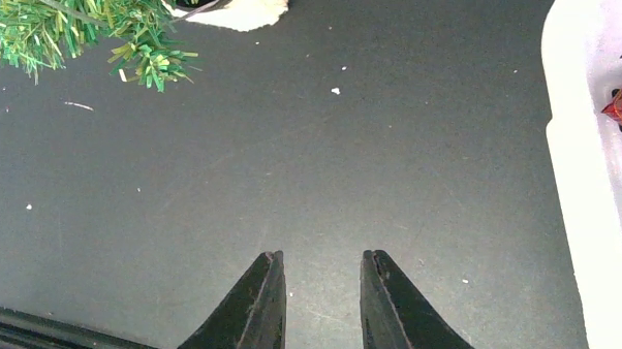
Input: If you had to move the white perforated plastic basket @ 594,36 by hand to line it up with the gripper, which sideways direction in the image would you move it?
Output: Left.
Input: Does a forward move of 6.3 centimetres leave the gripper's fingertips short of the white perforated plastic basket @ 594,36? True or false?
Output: True.
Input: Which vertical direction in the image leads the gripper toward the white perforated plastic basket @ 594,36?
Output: Up.
